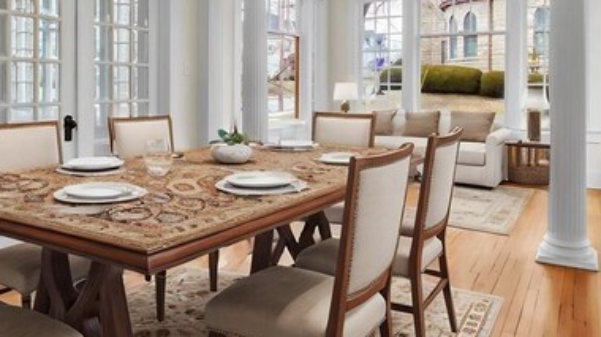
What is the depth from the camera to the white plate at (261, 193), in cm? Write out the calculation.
Opposite edges: (215, 188), (307, 188)
Real span across the line of sight ≈ 31.4 cm
Span in pixels = 307 - 215 = 92 px
Focal length ≈ 500 px
Distance from the camera = focal length · real span / span in pixels = 500 · 31.4 / 92 = 170.7 cm
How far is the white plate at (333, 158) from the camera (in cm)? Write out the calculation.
Opposite edges: (319, 156), (351, 159)
Real span across the line of sight ≈ 15.4 cm
Span in pixels = √((351 - 319)² + (159 - 156)²) = 32 px
Distance from the camera = focal length · real span / span in pixels = 500 · 15.4 / 32 = 240.6 cm
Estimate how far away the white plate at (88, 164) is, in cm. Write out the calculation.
Opposite edges: (60, 165), (124, 162)
Real span across the line of sight ≈ 26.5 cm
Span in pixels = √((124 - 60)² + (165 - 162)²) = 64 px
Distance from the camera = focal length · real span / span in pixels = 500 · 26.5 / 64 = 207.0 cm
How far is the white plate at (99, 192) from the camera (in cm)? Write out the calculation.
Opposite edges: (53, 193), (146, 191)
Real span across the line of sight ≈ 28.8 cm
Span in pixels = √((146 - 53)² + (193 - 191)²) = 93 px
Distance from the camera = focal length · real span / span in pixels = 500 · 28.8 / 93 = 154.8 cm
